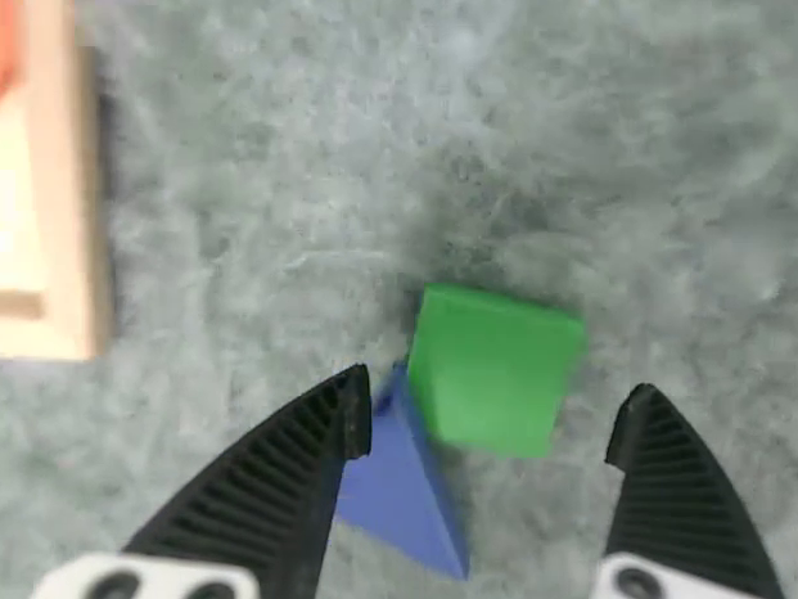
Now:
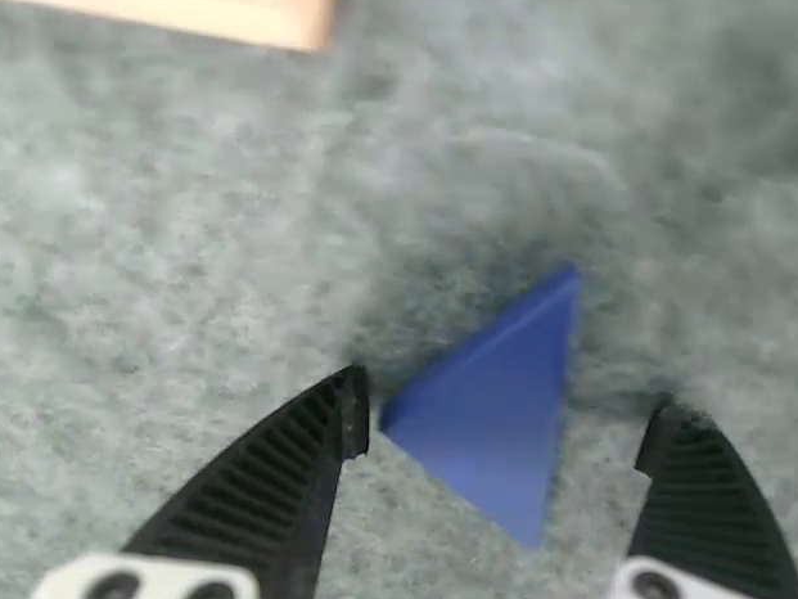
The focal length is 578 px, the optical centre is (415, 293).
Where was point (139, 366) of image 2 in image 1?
[120, 485]
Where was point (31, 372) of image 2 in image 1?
[43, 509]
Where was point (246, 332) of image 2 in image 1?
[192, 440]
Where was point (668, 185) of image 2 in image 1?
[459, 257]
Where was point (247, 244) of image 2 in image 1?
[174, 373]
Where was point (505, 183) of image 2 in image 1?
[344, 284]
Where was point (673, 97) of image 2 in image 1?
[436, 198]
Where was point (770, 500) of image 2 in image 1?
hidden
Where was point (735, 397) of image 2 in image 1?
[584, 402]
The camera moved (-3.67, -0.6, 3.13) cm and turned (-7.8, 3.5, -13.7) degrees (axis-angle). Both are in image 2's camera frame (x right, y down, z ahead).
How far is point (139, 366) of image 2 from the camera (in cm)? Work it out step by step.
In image 1: (120, 485)
Lens distortion: small
Without the rotation = (120, 485) rotated by (7.8, -3.5, 13.7) degrees = (54, 328)
Parallax in x = 54 − 139 = -85 px
Pixels from centre = 54 − 415 = -361 px
Depth = (focal length × move right − pixels from centre × move ahead) / parallax = (578 × (-3.67) − (-361) × 3.13) / (-85) = (-2121.26 − (-1129.93)) / (-85) = -991.33 / (-85) = 11.7 cm
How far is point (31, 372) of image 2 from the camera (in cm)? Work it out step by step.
In image 1: (43, 509)
Lens distortion: small
Without the rotation = (43, 509) rotated by (7.8, -3.5, 13.7) degrees = (-29, 333)
Parallax in x = -29 − 31 = -60 px
Pixels from centre = -29 − 415 = -444 px
Depth = (focal length × move right − pixels from centre × move ahead) / parallax = (578 × (-3.67) − (-444) × 3.13) / (-60) = (-2121.26 − (-1389.72)) / (-60) = -731.54 / (-60) = 12.2 cm
